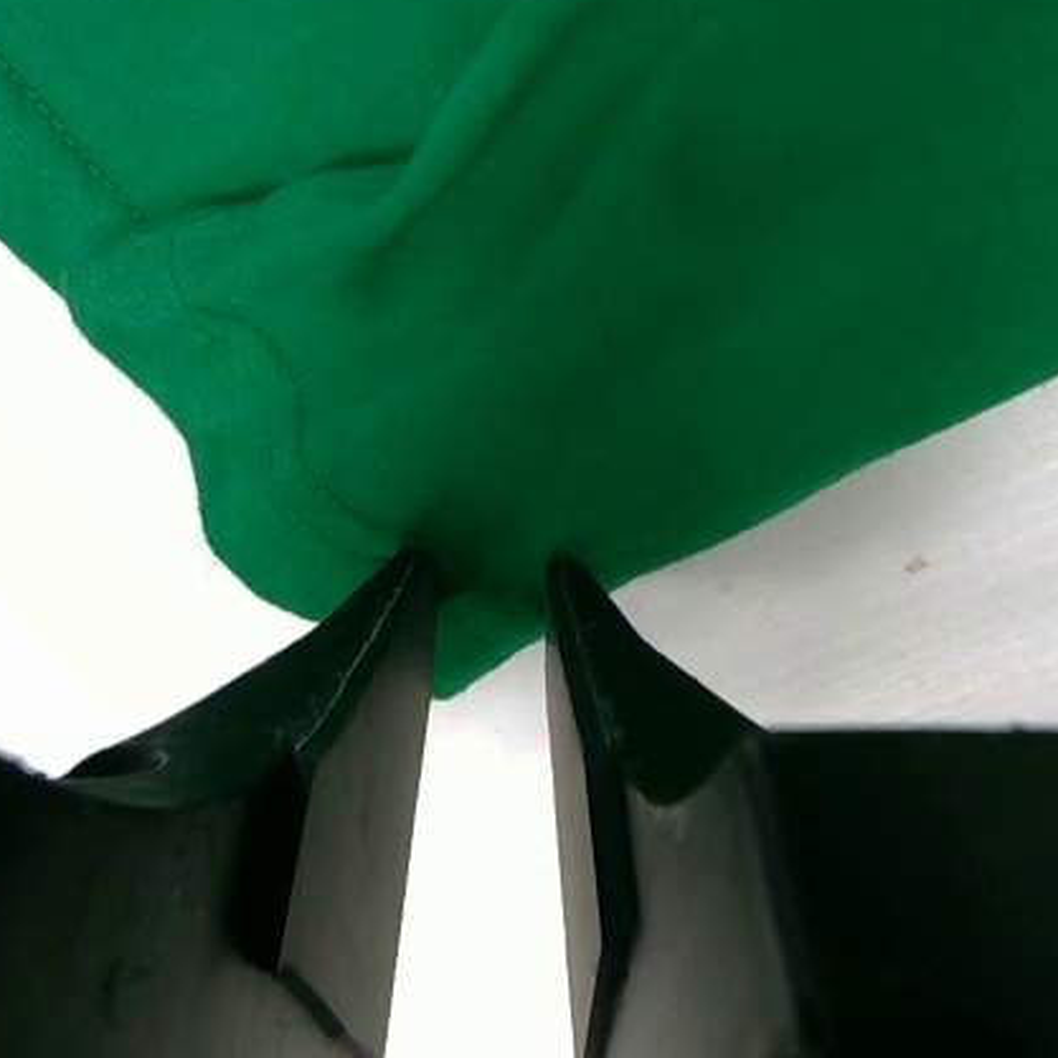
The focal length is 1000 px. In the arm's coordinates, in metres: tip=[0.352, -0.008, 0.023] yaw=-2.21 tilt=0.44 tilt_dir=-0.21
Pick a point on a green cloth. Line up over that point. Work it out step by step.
Green cloth: at (531, 196)
Going straight down, the gripper lands at: (487, 577)
Gap right in the image ≈ 0.007 m
Gap up in the image ≈ 0.058 m
Image right, in the arm's axes = (cos(yaw), sin(yaw)) = (cos(-2.21), sin(-2.21)) = (-0.597, -0.803)
Image up, in the arm's axes = (-sin(yaw), cos(yaw)) = (0.803, -0.597)
Move = gap right × image right + gap up × image up = 0.007 × (-0.597, -0.803) + 0.058 × (0.803, -0.597) = (0.042, -0.040) m
Target = tip + move = (0.352, -0.008) + (0.042, -0.040) = (0.394, -0.048) m
Distance to move = √(0.042² + (-0.040)²) = 0.058 m
Already lined up (within 0.02 m)? 0.058 ≥ 0.02, so no
